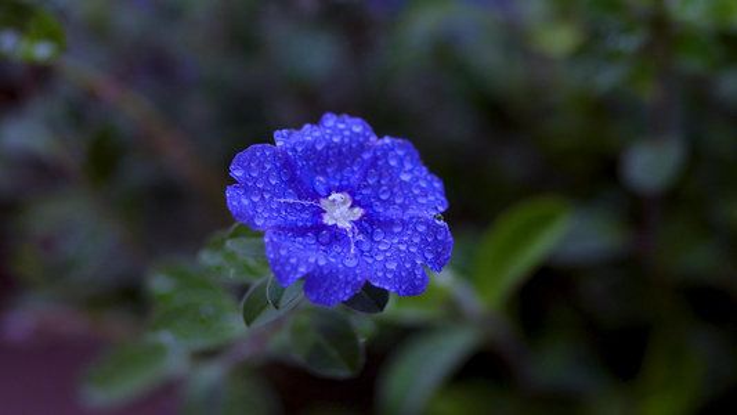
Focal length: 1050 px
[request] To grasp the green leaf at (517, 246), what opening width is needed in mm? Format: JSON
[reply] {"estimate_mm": 9}
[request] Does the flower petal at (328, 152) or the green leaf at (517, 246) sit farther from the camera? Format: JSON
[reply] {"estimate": "green leaf"}
